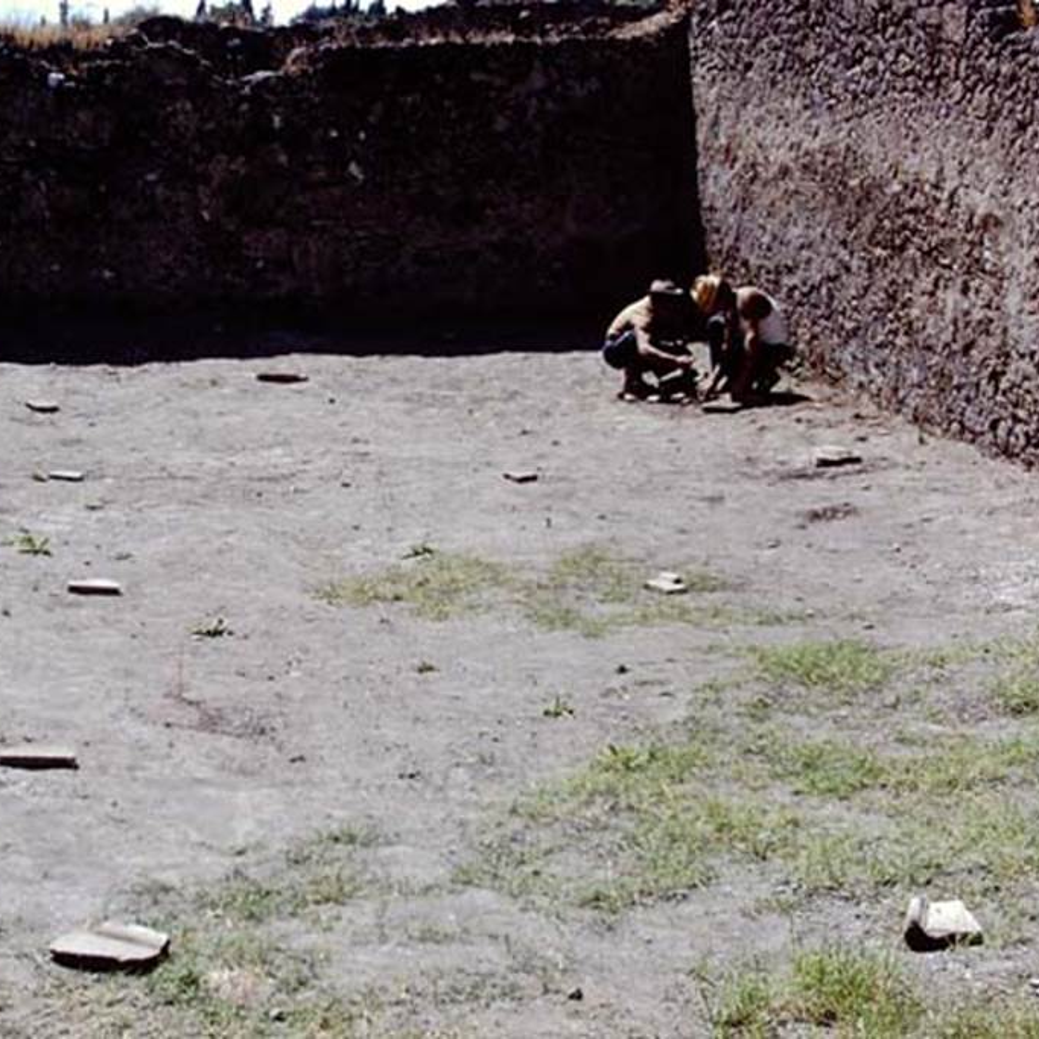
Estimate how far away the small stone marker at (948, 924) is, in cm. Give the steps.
Edge pixels: (903, 927), (982, 927)
Real size across the line of sight ~ 15.7 cm
Size in pixels = 982 - 903 = 79 px
Focal length ~ 2050 px
Depth = focal length * real size / size in pixels = 2050 * 15.7 / 79 = 407.4 cm
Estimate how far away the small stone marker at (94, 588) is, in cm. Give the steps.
Edge pixels: (66, 585), (122, 587)
Real size across the line of sight ~ 20.7 cm
Size in pixels = sqrt((122 - 66)**2 + (587 - 585)**2) = 56 px
Depth = focal length * real size / size in pixels = 2050 * 20.7 / 56 = 757.8 cm
